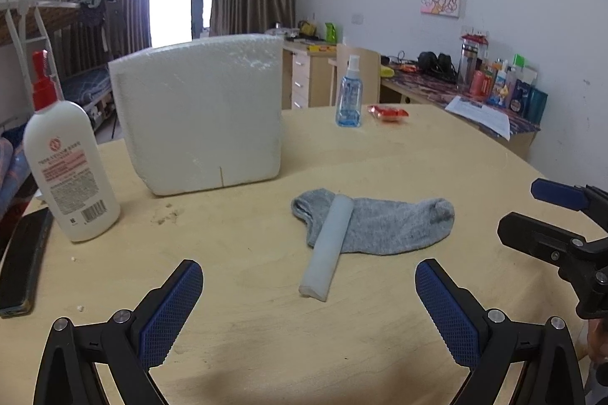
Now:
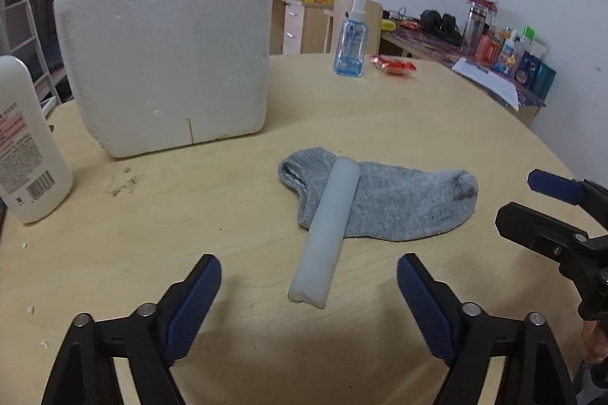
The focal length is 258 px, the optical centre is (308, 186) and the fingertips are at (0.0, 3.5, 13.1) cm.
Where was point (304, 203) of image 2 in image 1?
[311, 228]
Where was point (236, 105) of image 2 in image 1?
[257, 156]
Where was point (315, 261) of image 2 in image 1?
[318, 268]
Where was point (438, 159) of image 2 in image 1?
[424, 192]
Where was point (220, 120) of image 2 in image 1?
[244, 168]
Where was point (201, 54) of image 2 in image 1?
[230, 118]
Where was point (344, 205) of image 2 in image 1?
[341, 229]
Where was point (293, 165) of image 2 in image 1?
[302, 202]
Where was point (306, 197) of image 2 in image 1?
[312, 224]
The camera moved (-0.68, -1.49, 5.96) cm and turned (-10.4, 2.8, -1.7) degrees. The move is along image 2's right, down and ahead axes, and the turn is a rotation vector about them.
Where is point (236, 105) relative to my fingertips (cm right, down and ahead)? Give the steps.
Same point in image 1: (257, 156)
Lens distortion: small
With the camera's turn undone = (257, 156) rotated by (10.4, -2.8, 1.7) degrees = (243, 105)
Shift in x = 243 - 236 = 7 px, too small to triangulate
Depth ≈ 20.3 cm
Right of the camera ≈ -6.1 cm
Down from the camera ≈ -6.8 cm
From the fingertips = (right, down, depth) - fingertips = (-6.1, -6.8, 20.3) - (0.0, 3.5, 13.1) = (-6.1, -10.3, 7.2) cm
Is that point where the fingertips would close? no
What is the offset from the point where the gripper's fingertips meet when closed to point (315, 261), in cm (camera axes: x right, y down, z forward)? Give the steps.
Same point in image 1: (318, 268)
Lens distortion: small
With the camera's turn undone = (318, 268) rotated by (10.4, -2.8, 1.7) degrees = (304, 219)
Shift in y = 219 - 261 = -42 px
Pixels from centre = 219 - 186 = 33 px
Depth = (focal length × move down - pixels from centre × move ahead) / shift = (258 × (-1.49) - 33 × 5.96) / (-42) = (-384.42 - 196.68) / (-42) = -581.1 / (-42) = 13.8 cm
Right of the camera = (x - centre x) × depth / focal length = (315 - 308) × 13.8 / 258 = 0.4 cm
Down from the camera = (y - centre y) × depth / focal length = (261 - 186) × 13.8 / 258 = 4.0 cm
From the fingertips = (right, down, depth) - fingertips = (0.4, 4.0, 13.8) - (0.0, 3.5, 13.1) = (0.4, 0.5, 0.7) cm
Is that point where the fingertips would close? maybe
